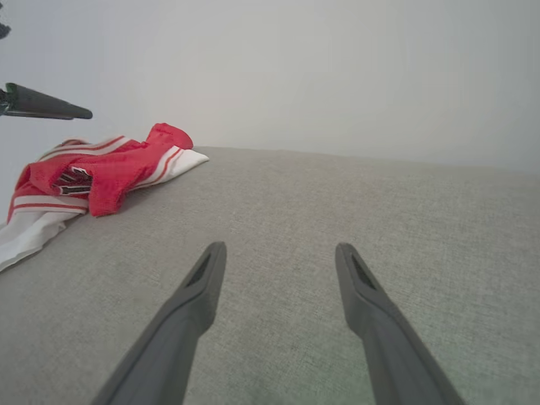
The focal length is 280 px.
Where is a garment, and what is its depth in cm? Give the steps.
Position in the image: (79, 180)
Endpoints: (52, 149), (85, 212)
Size in the image = sqrt((85 - 52)^2 + (212 - 149)^2) = 71 px
True size ≈ 8.1 cm
Distance = focal length * true size / size in the image = 280 * 8.1 / 71 = 31.9 cm
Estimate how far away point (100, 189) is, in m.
0.303
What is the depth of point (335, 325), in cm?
15.4
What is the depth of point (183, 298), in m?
0.080
